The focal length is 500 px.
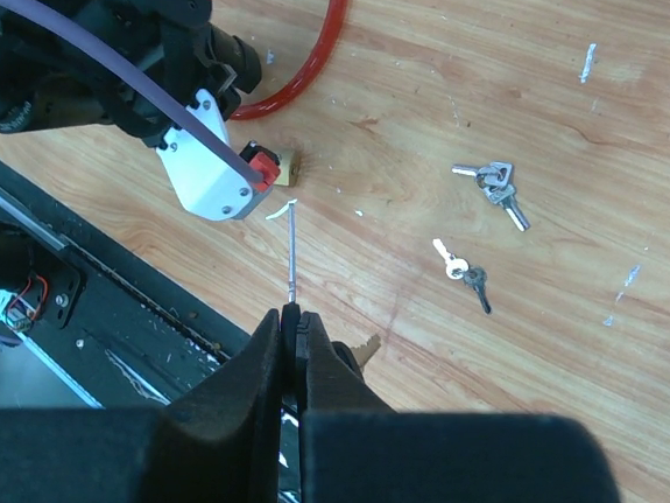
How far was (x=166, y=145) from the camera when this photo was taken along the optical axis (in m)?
0.323

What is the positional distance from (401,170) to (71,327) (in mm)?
392

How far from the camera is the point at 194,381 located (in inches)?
18.18

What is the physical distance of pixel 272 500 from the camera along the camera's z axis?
0.271 ft

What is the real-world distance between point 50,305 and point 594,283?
0.530 m

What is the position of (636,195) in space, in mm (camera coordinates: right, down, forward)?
(191, -35, 323)

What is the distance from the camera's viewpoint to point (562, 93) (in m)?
0.344

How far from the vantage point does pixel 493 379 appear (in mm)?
352

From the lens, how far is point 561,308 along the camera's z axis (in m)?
0.337

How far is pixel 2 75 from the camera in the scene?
214 millimetres

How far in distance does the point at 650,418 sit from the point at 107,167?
521 mm

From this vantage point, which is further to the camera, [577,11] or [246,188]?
[577,11]

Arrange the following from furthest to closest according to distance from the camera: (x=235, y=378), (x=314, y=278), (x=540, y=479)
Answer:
1. (x=314, y=278)
2. (x=235, y=378)
3. (x=540, y=479)

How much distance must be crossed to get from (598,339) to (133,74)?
1.017ft

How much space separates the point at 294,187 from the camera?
42.7 cm

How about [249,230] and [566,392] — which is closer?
[566,392]

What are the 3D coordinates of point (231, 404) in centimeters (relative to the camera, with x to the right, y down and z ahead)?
(-1.7, 2.5, 8.0)

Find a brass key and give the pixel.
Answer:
(369,351)
